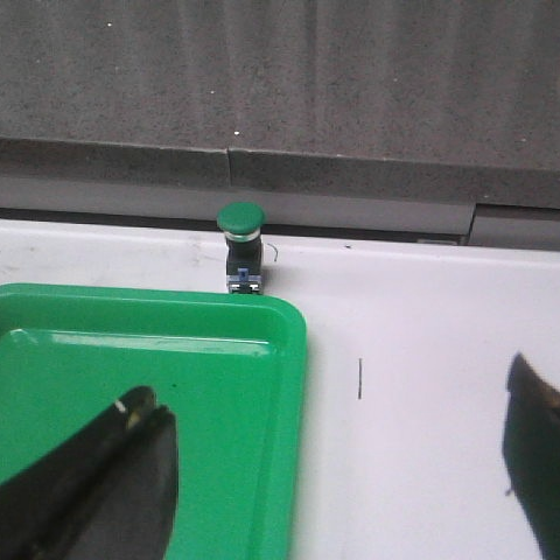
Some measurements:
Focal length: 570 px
Suppose the green tray located at [46, 355] gets flicked horizontally so it crosses the whole picture before leaving. Does it go right or left?

Right.

Scanning the gripper right-to-left across the camera view, does it line up with the green button located at [240, 218] before or after crossing where it is now?

After.

